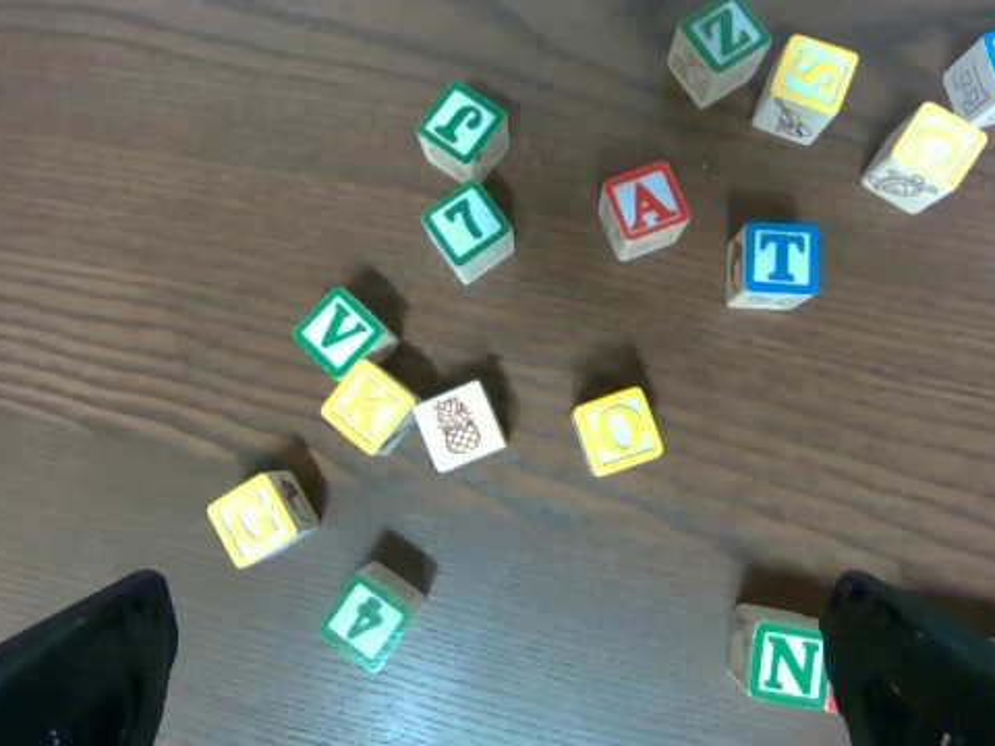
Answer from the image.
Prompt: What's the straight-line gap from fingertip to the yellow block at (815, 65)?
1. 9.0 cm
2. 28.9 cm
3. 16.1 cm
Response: 2

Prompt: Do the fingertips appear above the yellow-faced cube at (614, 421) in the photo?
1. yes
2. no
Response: 2

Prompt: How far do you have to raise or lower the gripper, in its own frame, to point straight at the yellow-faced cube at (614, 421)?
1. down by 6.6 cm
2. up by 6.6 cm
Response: 1

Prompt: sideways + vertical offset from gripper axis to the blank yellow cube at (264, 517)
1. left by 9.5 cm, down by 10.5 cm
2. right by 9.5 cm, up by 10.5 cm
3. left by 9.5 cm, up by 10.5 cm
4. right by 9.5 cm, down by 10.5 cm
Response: 1

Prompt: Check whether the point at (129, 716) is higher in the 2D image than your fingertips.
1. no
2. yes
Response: 1

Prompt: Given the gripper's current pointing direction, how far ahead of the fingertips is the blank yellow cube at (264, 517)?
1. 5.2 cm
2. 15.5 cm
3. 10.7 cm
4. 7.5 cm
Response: 2

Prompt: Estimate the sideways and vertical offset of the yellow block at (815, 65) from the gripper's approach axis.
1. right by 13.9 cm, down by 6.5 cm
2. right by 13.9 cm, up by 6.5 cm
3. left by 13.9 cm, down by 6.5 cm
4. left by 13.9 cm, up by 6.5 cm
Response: 2

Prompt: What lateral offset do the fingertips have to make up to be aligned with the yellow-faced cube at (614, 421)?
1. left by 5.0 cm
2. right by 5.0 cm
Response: 2

